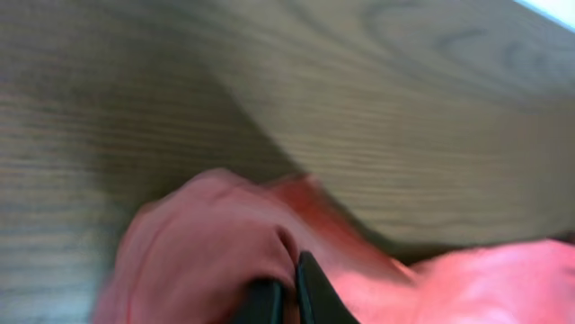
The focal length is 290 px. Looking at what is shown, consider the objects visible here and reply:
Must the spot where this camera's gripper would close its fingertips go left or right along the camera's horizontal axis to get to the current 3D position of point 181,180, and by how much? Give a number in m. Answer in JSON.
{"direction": "left", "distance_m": 0.068}

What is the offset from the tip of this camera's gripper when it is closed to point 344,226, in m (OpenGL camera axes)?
(0.047, -0.019, -0.147)

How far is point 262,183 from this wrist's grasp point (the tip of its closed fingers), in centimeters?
11.9

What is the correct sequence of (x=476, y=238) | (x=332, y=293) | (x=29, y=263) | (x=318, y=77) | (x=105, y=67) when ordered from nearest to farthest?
(x=332, y=293)
(x=29, y=263)
(x=105, y=67)
(x=318, y=77)
(x=476, y=238)

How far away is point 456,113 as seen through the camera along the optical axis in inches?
12.76

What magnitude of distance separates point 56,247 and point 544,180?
1.817ft

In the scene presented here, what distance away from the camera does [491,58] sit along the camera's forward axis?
14.38 inches

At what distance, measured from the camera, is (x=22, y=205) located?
0.488 ft

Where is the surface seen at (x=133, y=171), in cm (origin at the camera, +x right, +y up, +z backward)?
(-9.3, -0.5, -17.3)

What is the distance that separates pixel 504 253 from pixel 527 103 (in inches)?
8.34

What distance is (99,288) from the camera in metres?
0.162

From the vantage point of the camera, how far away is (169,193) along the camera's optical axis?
0.596ft

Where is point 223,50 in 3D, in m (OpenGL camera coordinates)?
(-0.046, 0.078, -0.203)

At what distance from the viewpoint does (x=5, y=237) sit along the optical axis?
0.476 ft

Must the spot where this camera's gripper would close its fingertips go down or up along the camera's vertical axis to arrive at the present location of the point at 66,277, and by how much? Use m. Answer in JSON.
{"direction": "down", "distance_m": 0.028}

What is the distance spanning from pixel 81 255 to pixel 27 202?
38 millimetres

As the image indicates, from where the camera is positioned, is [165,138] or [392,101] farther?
[392,101]

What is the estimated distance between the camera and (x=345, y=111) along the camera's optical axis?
25.0 centimetres

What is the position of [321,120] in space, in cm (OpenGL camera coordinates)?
(2.6, 3.4, -23.8)

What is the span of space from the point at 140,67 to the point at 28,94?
0.057 meters

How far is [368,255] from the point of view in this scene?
0.825ft

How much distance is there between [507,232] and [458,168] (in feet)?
0.403

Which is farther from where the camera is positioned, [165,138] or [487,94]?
[487,94]

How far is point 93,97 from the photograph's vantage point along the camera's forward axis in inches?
6.54

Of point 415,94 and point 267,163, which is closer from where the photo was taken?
point 267,163

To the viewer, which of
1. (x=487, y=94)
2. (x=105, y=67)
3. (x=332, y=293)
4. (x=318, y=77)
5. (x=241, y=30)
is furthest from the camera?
(x=487, y=94)

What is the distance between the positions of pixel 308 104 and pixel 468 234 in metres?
0.240
